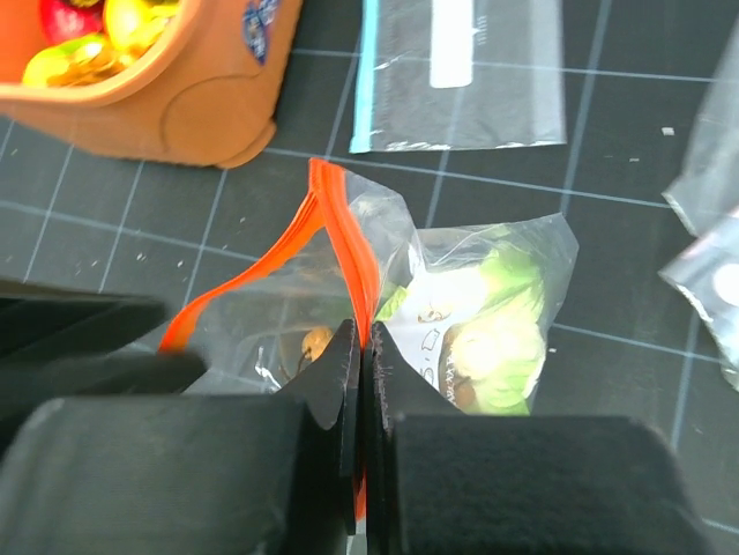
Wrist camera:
Depth reading at the point at (570, 368)? I need it in centimetres.

34.0

Distance of the point at (131, 197) from the lens? I need it in centimetres.

47.3

what's the real distance the point at (570, 368) to the point at (498, 408)
I need it in centimetres.

6.3

Give me the range from the camera to the point at (166, 82). I need it in centimetres.

30.0

How much distance separates the camera from the point at (471, 209)? I need it in centimetres.

38.1

Estimate depth: the point at (498, 408). I need it in centimetres.

34.3

